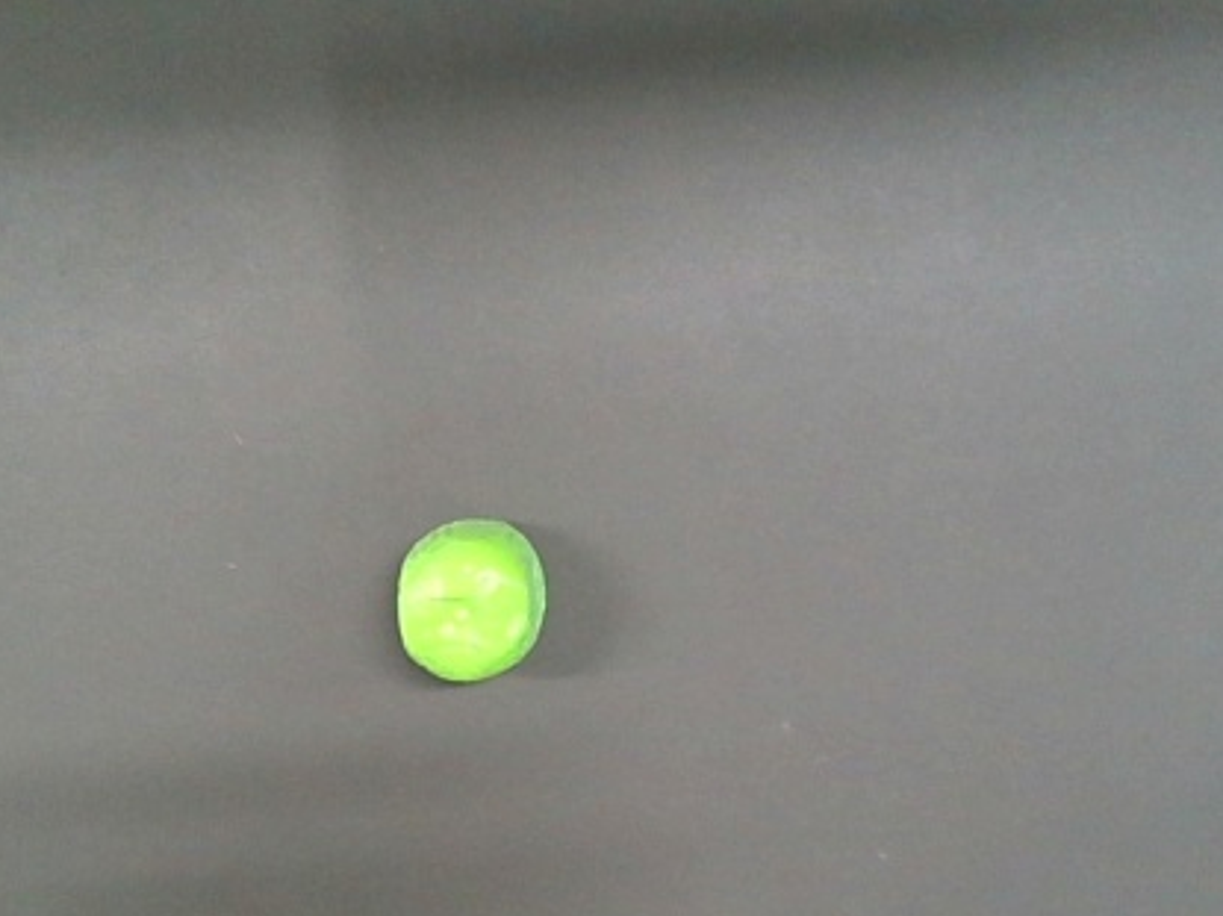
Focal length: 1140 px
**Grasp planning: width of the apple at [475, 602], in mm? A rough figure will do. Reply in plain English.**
The apple at [475, 602] measures 69 mm across.

